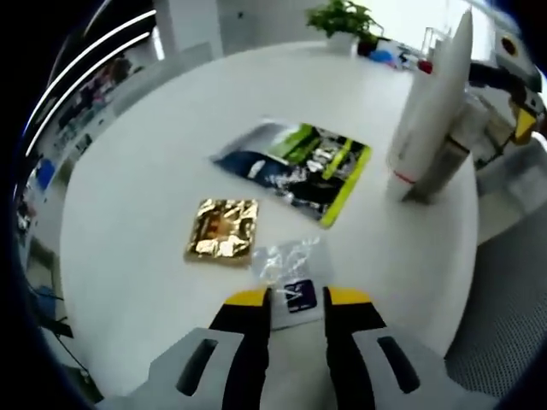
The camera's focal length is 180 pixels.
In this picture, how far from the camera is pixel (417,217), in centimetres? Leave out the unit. 14.8
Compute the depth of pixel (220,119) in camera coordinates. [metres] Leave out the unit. 0.249
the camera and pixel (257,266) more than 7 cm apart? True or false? true
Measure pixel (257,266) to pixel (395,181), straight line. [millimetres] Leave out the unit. 137
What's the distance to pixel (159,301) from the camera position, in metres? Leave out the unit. 0.114
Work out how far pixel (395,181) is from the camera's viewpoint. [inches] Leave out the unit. 5.6
